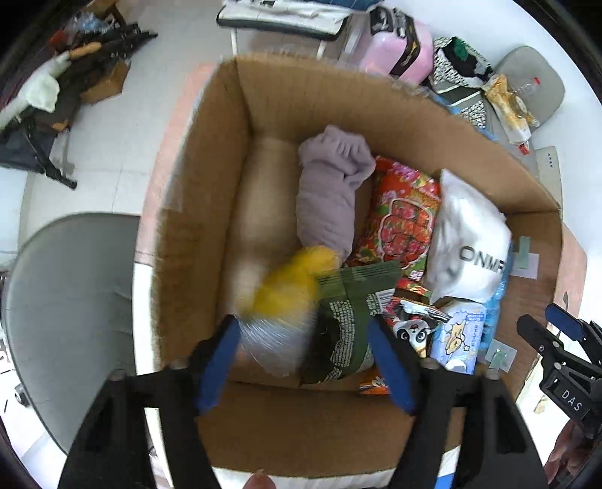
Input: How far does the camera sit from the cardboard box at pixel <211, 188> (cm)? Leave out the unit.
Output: 13.2
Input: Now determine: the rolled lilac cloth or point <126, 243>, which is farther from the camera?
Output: point <126, 243>
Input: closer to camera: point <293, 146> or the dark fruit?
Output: Not in view
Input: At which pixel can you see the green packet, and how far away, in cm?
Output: <346, 324>, 15.0 centimeters
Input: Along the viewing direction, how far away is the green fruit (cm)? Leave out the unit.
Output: Not in this picture
